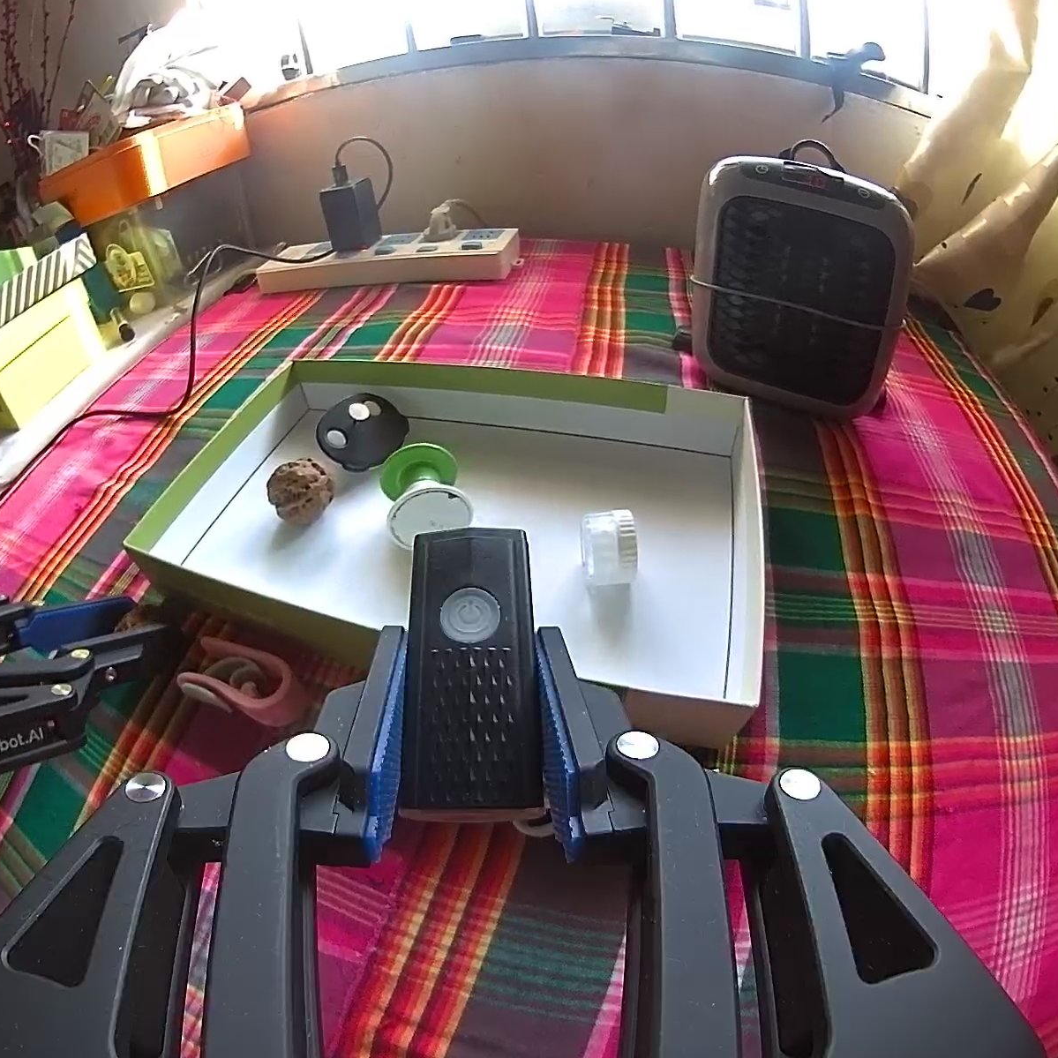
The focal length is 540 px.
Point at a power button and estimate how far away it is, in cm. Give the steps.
Position in the image: (469, 621)
Opposite edges: (439, 615), (500, 615)
Apparent span = 500 - 439 = 61 px
Physical span ~ 1.3 cm
Depth = focal length * physical span / apparent span = 540 * 1.3 / 61 = 11.5 cm
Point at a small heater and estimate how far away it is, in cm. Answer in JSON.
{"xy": [805, 286], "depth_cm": 21.0}
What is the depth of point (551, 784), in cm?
8.6
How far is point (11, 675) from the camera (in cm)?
11.5
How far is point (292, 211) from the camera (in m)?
0.602
